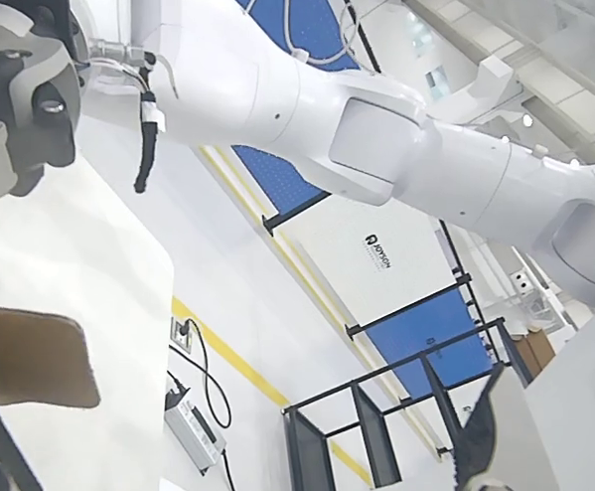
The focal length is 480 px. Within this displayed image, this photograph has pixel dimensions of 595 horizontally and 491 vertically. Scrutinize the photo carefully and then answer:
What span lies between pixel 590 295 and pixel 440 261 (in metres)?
3.581

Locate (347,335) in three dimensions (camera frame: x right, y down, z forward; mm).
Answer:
(428, 761, 4070)

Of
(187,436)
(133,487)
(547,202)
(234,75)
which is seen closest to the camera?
(234,75)

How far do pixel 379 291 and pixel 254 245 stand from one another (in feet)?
4.336

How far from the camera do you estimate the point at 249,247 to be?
123.22 inches

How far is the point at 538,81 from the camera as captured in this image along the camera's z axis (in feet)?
17.857

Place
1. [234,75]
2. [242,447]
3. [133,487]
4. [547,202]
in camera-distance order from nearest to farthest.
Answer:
1. [234,75]
2. [133,487]
3. [547,202]
4. [242,447]

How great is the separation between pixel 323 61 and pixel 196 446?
2349 mm

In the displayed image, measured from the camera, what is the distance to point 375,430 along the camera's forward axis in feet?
6.826

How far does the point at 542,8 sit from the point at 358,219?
3482 mm

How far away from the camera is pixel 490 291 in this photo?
4.627m

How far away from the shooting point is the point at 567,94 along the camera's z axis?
5.219 meters

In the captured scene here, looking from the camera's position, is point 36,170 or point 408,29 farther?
point 408,29

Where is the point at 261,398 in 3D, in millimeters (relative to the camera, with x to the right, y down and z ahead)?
(-163, 712, 2169)

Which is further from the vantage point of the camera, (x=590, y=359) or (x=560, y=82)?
(x=560, y=82)

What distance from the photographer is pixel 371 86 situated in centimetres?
43.2

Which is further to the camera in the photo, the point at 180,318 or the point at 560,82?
the point at 560,82

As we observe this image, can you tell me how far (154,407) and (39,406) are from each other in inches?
6.50

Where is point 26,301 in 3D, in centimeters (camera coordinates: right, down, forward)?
(-24.6, 4.7, 40.8)

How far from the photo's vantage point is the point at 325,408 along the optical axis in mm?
2732

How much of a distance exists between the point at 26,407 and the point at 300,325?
2.915 m

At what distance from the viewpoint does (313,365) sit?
3.023m

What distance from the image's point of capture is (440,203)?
467 millimetres
